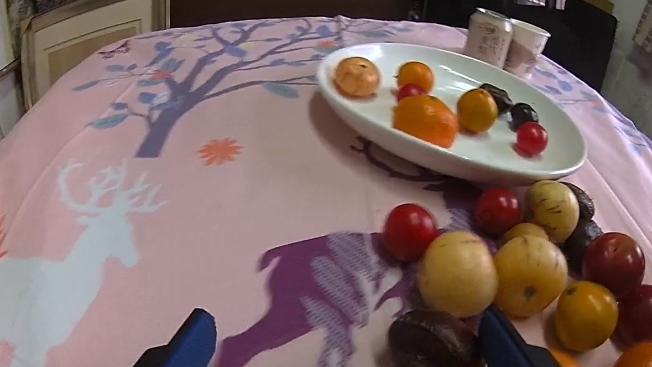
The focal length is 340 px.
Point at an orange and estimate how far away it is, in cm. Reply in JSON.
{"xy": [422, 117], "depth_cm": 21.5}
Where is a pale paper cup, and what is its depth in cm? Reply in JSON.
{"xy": [530, 39], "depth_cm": 40.0}
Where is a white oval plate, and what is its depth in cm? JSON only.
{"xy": [480, 161], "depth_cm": 19.2}
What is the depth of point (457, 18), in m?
0.99
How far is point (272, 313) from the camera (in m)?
0.15
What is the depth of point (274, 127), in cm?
26.5
